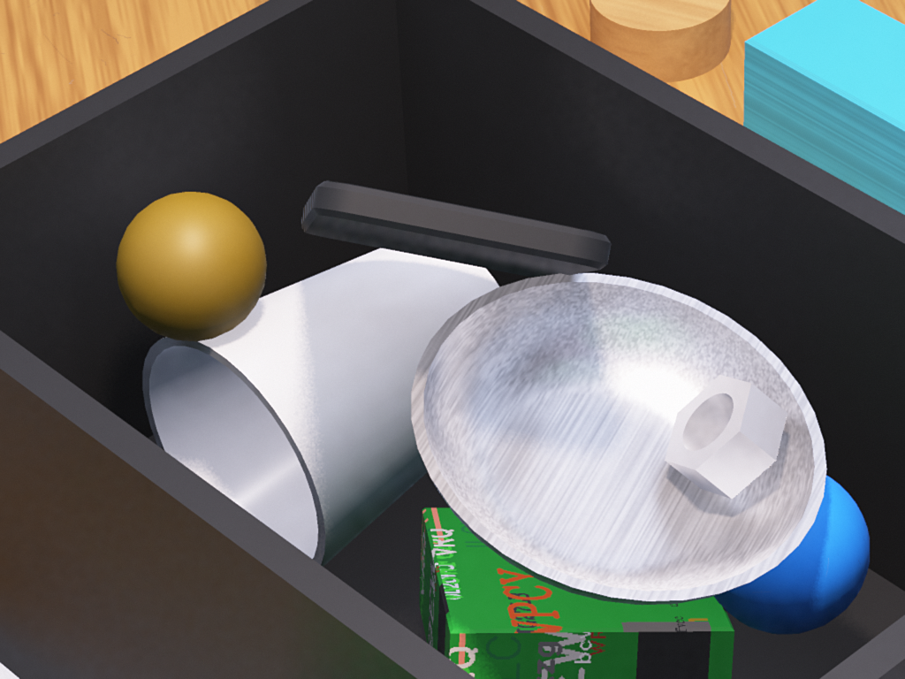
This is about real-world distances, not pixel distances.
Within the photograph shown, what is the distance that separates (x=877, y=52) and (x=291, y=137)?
0.196m

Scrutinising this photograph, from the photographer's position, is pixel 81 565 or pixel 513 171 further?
pixel 513 171

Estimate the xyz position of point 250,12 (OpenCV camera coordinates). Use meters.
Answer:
(-0.057, -0.092, 0.939)

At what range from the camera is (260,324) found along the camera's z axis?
2.948 feet

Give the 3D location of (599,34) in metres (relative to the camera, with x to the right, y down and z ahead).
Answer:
(0.049, -0.102, 1.118)

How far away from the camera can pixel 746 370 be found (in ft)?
2.765

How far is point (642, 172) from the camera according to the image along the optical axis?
91.5cm

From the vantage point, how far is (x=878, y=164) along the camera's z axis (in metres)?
1.025

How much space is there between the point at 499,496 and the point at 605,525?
0.089 ft

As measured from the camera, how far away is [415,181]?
3.297ft

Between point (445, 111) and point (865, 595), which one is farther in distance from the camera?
point (445, 111)

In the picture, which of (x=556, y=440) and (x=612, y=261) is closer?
(x=556, y=440)

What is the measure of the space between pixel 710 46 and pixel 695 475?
0.322 meters

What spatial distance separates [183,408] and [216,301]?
74 mm

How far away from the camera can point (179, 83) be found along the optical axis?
92.0cm

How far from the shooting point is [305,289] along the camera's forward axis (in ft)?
3.006

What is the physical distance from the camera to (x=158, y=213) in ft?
2.873
